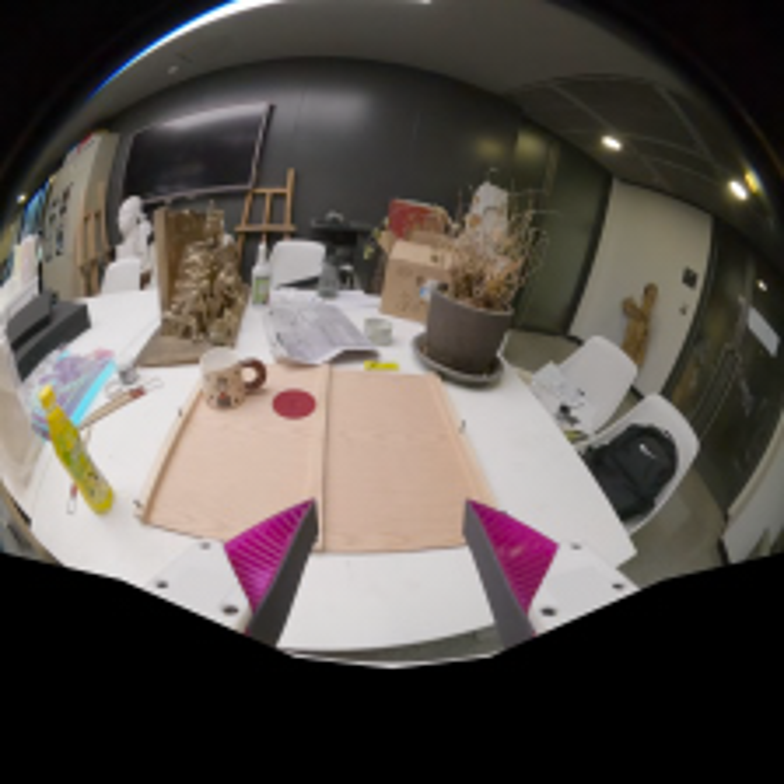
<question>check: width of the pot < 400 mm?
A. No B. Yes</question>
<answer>B</answer>
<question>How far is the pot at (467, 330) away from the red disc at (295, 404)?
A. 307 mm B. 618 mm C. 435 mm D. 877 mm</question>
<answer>C</answer>
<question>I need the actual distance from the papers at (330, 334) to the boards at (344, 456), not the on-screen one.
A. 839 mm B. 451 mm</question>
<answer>B</answer>
